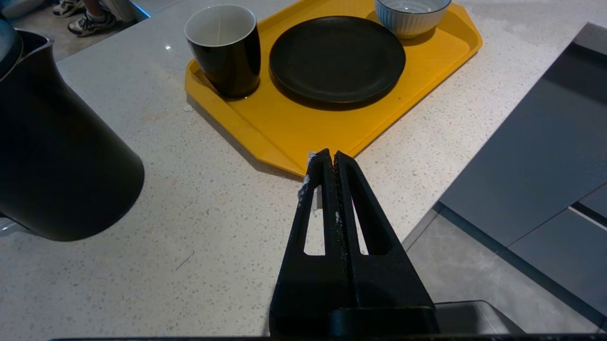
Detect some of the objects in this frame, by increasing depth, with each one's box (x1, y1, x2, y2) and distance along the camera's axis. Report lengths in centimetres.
1. black kettle: [0, 20, 144, 241]; 28.3 cm
2. yellow tray: [185, 0, 482, 176]; 41.1 cm
3. black cup: [184, 4, 261, 99]; 42.9 cm
4. black plate: [270, 16, 405, 104]; 47.2 cm
5. gray cabinet: [441, 45, 607, 246]; 73.0 cm
6. gray cabinet: [509, 209, 607, 315]; 85.8 cm
7. sneaker: [68, 11, 117, 37]; 196.1 cm

